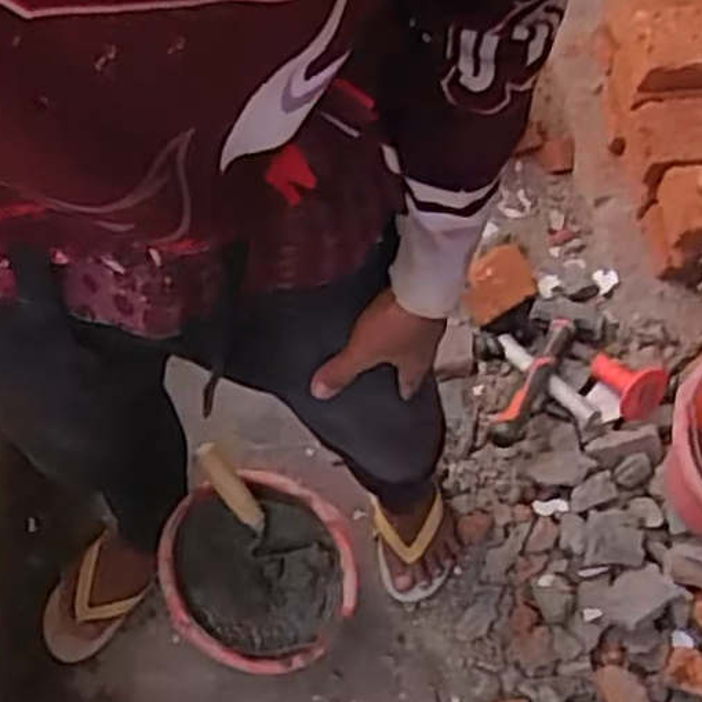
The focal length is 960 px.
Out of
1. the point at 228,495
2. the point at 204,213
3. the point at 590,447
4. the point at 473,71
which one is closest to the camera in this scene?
the point at 204,213

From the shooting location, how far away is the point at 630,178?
1.620 metres

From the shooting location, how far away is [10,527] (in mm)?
1344

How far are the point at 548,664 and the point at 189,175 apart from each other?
106.0 centimetres

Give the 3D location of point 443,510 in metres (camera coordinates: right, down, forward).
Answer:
(0.132, 0.231, 1.366)

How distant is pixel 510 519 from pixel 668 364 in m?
0.337

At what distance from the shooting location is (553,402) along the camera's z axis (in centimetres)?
142.6

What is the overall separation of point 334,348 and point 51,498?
0.820m

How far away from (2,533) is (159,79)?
1.125 m

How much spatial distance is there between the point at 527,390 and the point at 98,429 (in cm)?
61.1

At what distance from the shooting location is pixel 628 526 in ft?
4.305

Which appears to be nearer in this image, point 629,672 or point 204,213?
point 204,213

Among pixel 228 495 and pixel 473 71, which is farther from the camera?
pixel 228 495

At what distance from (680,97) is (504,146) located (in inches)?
39.08

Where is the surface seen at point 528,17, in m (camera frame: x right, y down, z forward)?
(0.090, -0.168, 0.507)

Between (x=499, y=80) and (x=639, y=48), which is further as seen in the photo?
(x=639, y=48)

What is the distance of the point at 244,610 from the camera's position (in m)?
1.198

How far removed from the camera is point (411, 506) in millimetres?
1350

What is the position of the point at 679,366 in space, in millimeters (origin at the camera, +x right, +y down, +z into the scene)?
(469, 25, 1394)

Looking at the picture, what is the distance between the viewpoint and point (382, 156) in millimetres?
567

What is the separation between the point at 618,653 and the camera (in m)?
1.287

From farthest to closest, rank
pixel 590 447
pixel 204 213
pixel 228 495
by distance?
pixel 590 447 > pixel 228 495 > pixel 204 213

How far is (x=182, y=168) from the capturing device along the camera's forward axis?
413 millimetres
